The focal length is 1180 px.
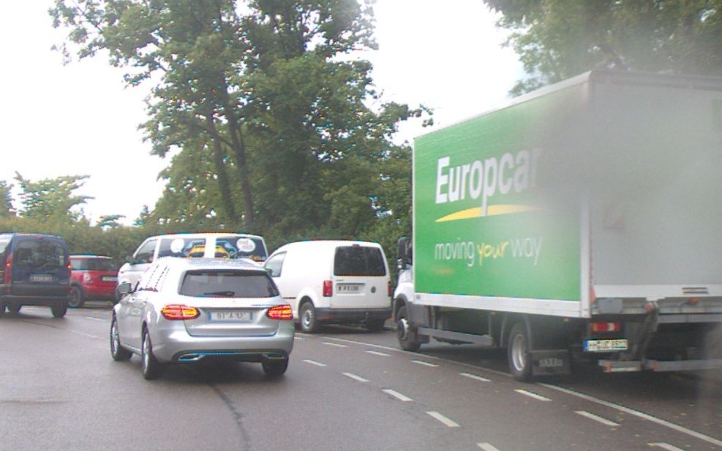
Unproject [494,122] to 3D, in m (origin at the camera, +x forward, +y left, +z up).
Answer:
(15.21, -1.72, 1.27)

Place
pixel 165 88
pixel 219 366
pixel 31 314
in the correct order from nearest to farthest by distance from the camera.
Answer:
pixel 219 366 < pixel 31 314 < pixel 165 88

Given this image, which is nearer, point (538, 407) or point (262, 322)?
point (538, 407)

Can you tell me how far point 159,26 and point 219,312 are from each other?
2283 cm

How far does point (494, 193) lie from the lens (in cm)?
1519

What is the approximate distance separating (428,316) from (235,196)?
24.1 m

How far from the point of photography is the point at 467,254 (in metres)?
16.2

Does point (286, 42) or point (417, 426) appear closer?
point (417, 426)

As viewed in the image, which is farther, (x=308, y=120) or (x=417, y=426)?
(x=308, y=120)

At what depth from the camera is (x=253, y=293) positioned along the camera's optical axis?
14.3 meters

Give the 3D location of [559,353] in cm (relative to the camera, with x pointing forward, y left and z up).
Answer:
(1433, -243, -150)

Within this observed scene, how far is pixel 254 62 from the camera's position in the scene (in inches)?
1348

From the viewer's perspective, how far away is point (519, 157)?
14351 millimetres

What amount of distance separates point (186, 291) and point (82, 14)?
84.4ft

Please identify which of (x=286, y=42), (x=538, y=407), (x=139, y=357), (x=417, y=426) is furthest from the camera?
(x=286, y=42)

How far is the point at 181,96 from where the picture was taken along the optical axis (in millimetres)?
34968

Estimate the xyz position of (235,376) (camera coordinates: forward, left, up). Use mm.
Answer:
(14082, 1464, -1695)

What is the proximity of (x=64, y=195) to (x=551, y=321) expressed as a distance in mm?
33592

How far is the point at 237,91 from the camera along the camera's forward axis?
35.1 metres

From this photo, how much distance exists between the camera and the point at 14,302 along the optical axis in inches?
1066

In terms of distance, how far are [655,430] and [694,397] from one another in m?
2.67

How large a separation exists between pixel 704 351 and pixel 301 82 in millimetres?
20549

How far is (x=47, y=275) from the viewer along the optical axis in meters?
27.1
